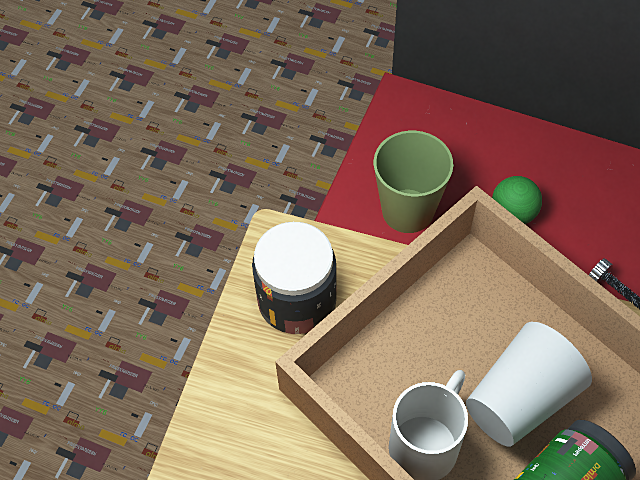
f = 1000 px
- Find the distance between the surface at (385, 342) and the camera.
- 108.2 cm
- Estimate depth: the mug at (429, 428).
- 102.9 cm
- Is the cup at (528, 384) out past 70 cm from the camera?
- Yes
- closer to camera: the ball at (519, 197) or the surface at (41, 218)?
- The ball at (519, 197)
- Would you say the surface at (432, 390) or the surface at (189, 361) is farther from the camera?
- The surface at (189, 361)
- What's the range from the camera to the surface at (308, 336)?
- 100.9 cm
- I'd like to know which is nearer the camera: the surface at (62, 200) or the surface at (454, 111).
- The surface at (454, 111)
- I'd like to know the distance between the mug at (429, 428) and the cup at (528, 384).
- 12.0 cm
